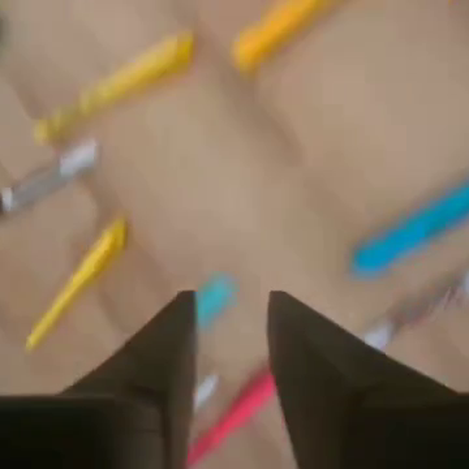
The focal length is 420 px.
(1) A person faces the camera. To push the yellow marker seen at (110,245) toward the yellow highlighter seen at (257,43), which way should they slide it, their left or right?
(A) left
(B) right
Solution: A
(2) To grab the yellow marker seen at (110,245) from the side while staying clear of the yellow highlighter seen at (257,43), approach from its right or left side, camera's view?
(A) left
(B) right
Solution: A
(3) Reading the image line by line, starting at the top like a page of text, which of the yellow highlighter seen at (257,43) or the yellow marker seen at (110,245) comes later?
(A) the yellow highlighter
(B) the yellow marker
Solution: B
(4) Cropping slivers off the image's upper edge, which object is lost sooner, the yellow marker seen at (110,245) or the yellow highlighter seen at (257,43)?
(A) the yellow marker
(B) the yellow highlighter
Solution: B
